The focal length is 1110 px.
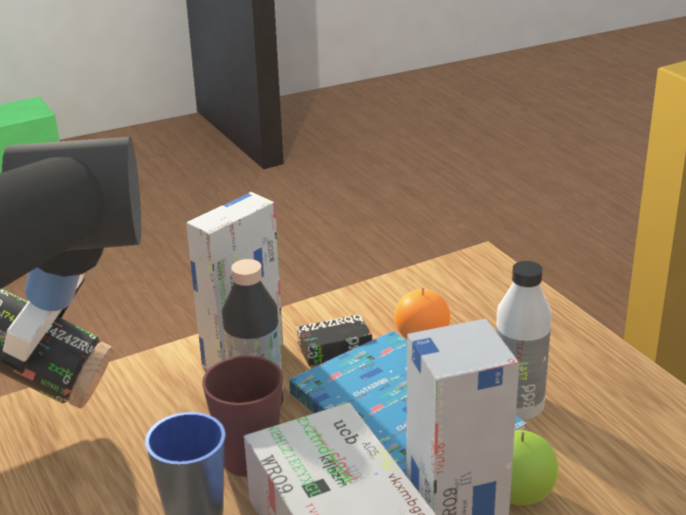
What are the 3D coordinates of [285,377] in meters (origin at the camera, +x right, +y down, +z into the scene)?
(-0.064, 0.135, 1.246)

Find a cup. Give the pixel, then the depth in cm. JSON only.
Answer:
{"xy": [189, 480], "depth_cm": 97.0}

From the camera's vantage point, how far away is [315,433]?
1036 mm

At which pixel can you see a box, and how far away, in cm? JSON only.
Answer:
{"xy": [461, 424], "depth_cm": 92.6}

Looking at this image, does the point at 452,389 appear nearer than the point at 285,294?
Yes

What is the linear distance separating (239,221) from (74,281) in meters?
0.199

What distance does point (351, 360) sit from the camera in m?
1.237

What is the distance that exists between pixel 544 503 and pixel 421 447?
173 mm

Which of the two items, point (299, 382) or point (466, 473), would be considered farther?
point (299, 382)

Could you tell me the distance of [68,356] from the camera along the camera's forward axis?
1121 mm

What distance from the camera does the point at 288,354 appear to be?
1.285 meters

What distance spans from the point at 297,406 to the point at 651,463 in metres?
0.372

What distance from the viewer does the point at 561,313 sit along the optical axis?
1.344 meters

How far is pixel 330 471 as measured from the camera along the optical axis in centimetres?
99.1

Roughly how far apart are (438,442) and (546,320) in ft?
0.808

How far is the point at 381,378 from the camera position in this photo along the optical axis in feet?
3.962

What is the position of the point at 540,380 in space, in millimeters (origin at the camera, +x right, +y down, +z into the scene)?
(206, 128, 1155)

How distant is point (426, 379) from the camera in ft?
3.012
